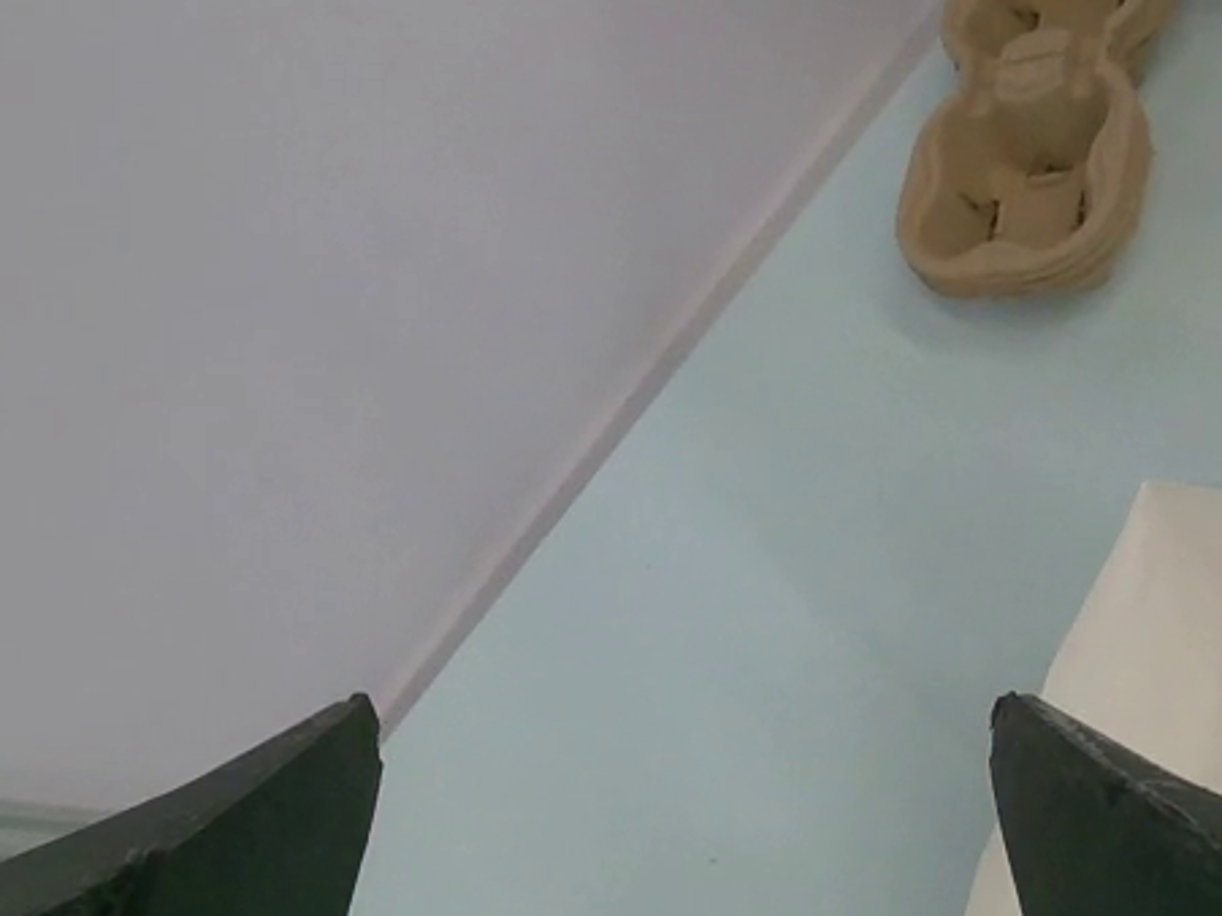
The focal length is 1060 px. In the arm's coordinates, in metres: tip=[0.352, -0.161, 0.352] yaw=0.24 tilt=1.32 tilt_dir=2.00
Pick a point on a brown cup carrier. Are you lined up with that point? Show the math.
Brown cup carrier: at (1022, 193)
Where the gripper would land, going straight down: (1212, 893)
Gap right in the image ≈ -0.022 m
Gap up in the image ≈ 0.327 m
Image right, in the arm's axes = (cos(yaw), sin(yaw)) = (cos(0.24), sin(0.24)) = (0.971, 0.238)
Image up, in the arm's axes = (-sin(yaw), cos(yaw)) = (-0.238, 0.971)
Move = gap right × image right + gap up × image up = -0.022 × (0.971, 0.238) + 0.327 × (-0.238, 0.971) = (-0.099, 0.312) m
Target = tip + move = (0.352, -0.161) + (-0.099, 0.312) = (0.253, 0.151) m
Length of the move = √((-0.099)² + 0.312²) = 0.327 m
Lined up (within 0.02 m)? 0.327 ≥ 0.02, so no
